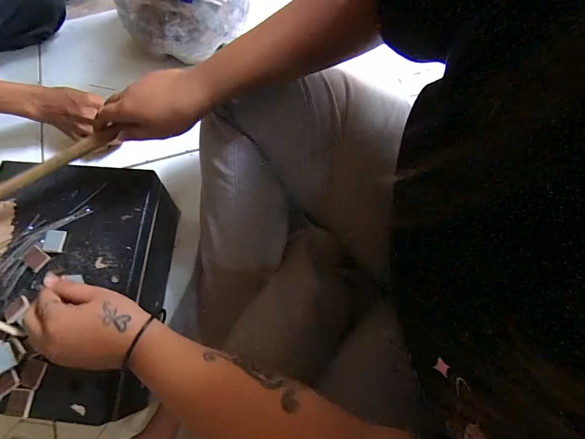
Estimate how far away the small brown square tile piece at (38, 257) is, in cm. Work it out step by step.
Edges: (43, 250), (28, 267)
Actual size ≈ 2.6 cm
Size in pixels = sqrt((43 - 28)^2 + (267 - 250)^2) = 23 px
Focal length ≈ 350 px
Depth = focal length * actual size / size in pixels = 350 * 2.6 / 23 = 39.6 cm
